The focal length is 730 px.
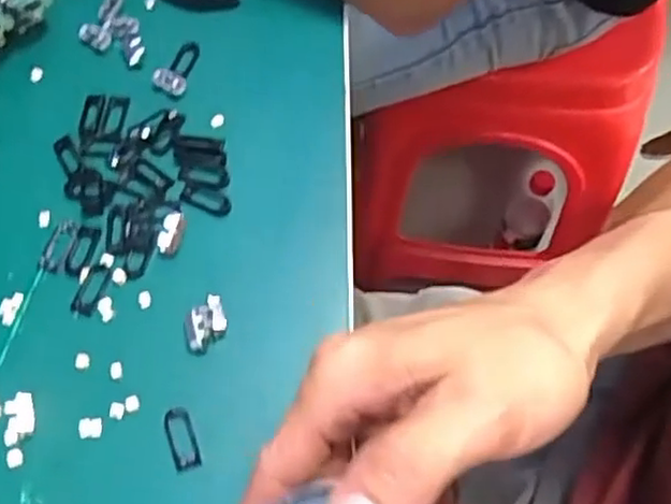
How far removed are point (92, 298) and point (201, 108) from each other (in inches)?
4.91

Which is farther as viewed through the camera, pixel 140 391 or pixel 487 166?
pixel 487 166

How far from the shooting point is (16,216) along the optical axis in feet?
1.21

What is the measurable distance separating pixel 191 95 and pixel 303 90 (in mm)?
63

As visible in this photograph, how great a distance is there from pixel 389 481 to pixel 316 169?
0.677 feet

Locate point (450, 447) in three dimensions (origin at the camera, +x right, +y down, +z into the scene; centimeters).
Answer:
(3.4, 5.8, 21.5)

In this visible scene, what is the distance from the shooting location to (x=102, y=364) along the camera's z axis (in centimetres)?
33.3

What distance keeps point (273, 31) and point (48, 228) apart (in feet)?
0.56

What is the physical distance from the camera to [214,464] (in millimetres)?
314

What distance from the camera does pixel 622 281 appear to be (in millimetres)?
266

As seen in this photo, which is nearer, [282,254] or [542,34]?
[282,254]

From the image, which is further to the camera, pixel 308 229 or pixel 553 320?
pixel 308 229

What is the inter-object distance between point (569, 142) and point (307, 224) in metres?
0.53

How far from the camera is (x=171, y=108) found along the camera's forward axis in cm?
40.0

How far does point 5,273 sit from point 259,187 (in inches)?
5.37

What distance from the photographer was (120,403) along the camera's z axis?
0.33 meters

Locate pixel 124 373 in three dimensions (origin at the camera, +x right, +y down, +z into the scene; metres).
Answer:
(-0.099, 0.057, 0.331)

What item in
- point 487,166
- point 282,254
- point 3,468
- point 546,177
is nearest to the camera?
point 3,468

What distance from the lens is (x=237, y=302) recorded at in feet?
1.13

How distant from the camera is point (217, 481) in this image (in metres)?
0.31

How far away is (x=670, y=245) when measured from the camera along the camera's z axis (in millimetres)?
280

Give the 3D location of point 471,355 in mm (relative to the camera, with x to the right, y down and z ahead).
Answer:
(43, 33, 234)

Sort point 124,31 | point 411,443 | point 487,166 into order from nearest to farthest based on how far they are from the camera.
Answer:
point 411,443, point 124,31, point 487,166
